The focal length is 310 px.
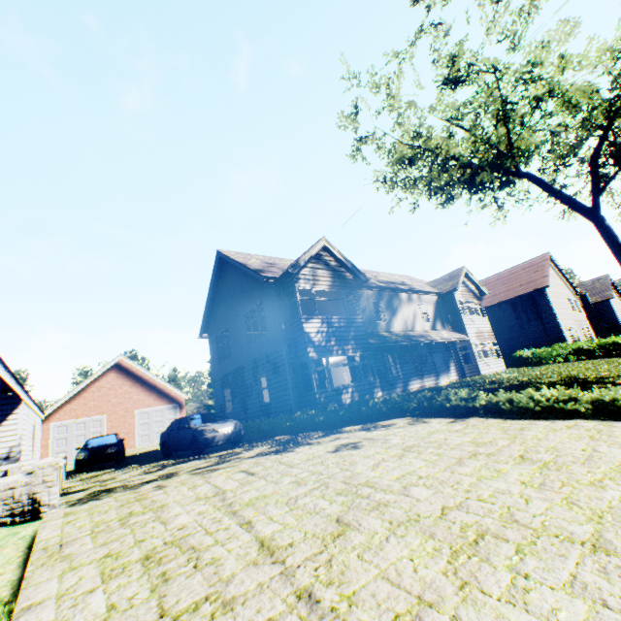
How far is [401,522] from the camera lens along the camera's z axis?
3.68m

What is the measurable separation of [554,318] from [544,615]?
35.1 meters

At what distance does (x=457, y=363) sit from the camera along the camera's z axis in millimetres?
23312

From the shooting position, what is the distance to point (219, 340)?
21.7m

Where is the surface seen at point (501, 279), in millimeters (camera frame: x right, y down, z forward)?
(22490, -3605, 36625)

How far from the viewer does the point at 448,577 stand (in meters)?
2.65

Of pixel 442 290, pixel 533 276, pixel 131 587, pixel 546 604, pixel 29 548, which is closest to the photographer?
pixel 546 604

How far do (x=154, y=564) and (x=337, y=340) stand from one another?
41.0ft

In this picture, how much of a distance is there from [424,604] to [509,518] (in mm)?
1691

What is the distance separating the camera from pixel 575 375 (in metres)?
15.1

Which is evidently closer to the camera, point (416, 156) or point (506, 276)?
point (416, 156)

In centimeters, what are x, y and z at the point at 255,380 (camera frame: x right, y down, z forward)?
(-304, 390, 1720)

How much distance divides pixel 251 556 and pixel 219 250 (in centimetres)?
1901

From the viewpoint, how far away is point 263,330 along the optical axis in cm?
2617

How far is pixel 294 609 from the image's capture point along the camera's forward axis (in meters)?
2.52

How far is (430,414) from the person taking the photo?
10.5 meters

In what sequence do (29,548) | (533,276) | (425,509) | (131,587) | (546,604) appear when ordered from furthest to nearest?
(533,276)
(29,548)
(425,509)
(131,587)
(546,604)

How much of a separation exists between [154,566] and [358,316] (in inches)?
570

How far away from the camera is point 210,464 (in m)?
8.69

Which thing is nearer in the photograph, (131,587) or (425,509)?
(131,587)

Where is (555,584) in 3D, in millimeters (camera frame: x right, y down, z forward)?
(1906, 2133, 2416)

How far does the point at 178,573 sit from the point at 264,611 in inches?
49.8

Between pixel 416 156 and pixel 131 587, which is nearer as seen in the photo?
pixel 131 587
